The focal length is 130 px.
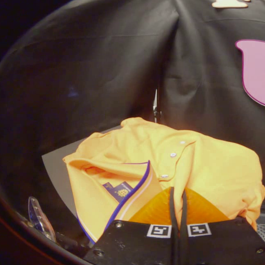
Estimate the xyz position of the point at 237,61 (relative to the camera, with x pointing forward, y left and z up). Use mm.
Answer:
(302, -341, 312)

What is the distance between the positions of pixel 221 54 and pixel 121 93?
409 millimetres

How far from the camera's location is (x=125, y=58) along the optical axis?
39.9cm

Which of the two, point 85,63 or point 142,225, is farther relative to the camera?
point 85,63

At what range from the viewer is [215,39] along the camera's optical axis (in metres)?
0.321

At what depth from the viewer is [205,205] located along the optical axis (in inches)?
3.23

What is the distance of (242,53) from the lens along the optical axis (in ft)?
0.885

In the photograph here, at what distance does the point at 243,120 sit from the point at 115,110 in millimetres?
476

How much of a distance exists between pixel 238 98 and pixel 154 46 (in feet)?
1.314

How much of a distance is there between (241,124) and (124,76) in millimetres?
476

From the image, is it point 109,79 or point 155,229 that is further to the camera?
point 109,79

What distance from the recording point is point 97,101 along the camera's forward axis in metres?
0.421

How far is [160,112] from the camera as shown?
1.867 ft

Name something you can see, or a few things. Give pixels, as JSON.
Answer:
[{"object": "table", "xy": [54, 167]}, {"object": "orange polo shirt", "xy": [176, 167]}]

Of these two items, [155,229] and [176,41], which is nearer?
[155,229]

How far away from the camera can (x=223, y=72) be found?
36.8cm

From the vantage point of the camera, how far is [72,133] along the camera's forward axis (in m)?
0.414

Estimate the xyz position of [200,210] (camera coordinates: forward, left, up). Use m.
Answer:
(0.077, -0.046, -0.071)
